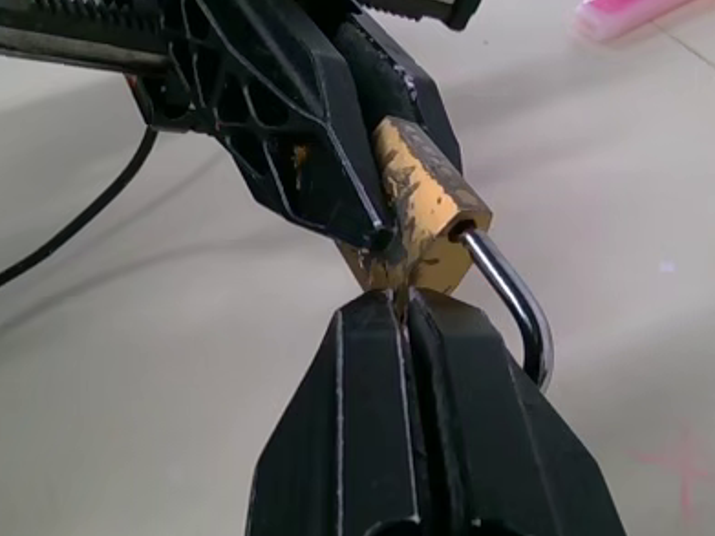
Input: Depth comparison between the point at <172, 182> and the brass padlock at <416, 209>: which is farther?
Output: The point at <172, 182>.
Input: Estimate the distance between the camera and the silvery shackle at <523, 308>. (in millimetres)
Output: 97 mm.
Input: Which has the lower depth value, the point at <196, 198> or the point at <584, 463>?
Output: The point at <584, 463>.
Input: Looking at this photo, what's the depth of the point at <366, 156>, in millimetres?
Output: 107 mm.
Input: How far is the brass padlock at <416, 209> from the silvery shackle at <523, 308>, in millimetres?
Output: 21 mm.
